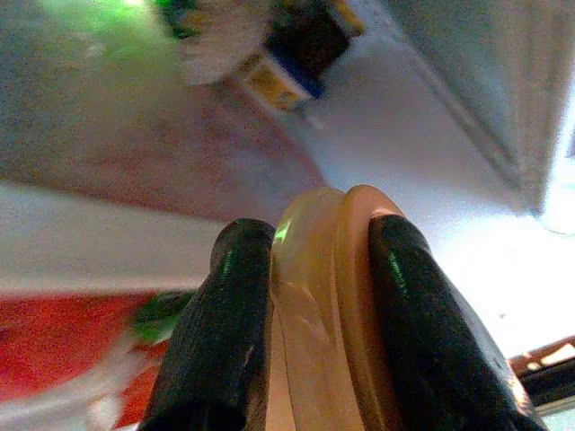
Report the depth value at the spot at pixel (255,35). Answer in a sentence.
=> Judging by eye, the spot at pixel (255,35) is 30.0 centimetres from the camera.
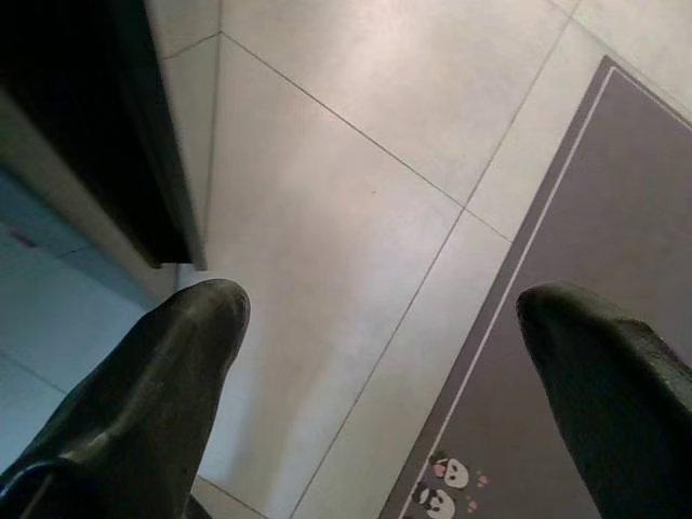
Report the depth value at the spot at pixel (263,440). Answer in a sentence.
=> Judging by eye, the spot at pixel (263,440) is 62.3 centimetres from the camera.
